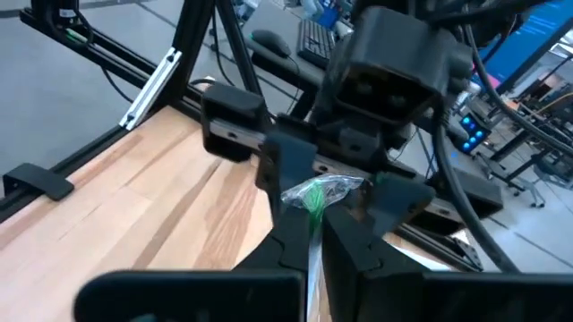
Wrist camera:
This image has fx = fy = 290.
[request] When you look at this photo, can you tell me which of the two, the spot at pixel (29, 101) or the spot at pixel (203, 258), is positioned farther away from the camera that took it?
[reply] the spot at pixel (29, 101)
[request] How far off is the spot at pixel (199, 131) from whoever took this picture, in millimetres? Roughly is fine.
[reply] 534 millimeters
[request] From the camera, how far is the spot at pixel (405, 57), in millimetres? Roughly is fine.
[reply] 135 millimeters
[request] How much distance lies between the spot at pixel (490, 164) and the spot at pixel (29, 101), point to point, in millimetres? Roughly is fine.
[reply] 5506 millimeters
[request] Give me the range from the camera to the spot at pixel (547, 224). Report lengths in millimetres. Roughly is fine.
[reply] 3996 millimeters
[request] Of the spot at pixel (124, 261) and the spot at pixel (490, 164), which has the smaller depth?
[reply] the spot at pixel (124, 261)
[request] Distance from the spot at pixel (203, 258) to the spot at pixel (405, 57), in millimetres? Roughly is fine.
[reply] 327 millimeters
